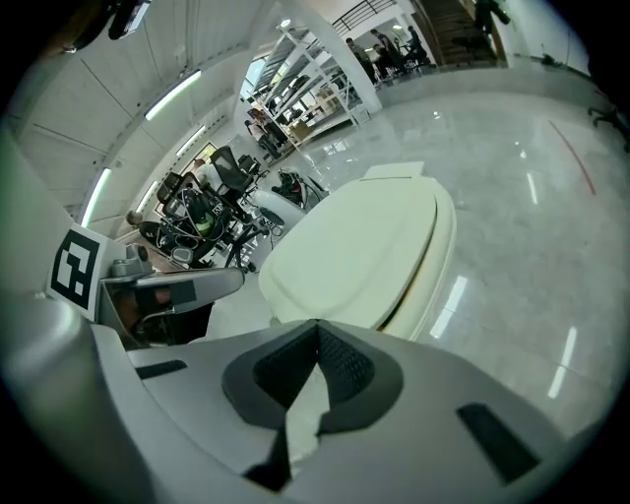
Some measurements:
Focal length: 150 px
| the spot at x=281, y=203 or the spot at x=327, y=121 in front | the spot at x=281, y=203 |
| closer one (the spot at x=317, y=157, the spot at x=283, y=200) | the spot at x=283, y=200 |
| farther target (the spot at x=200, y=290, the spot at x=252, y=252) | the spot at x=252, y=252 |
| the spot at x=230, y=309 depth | 1123 mm |
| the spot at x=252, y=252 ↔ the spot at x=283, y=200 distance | 820 mm |
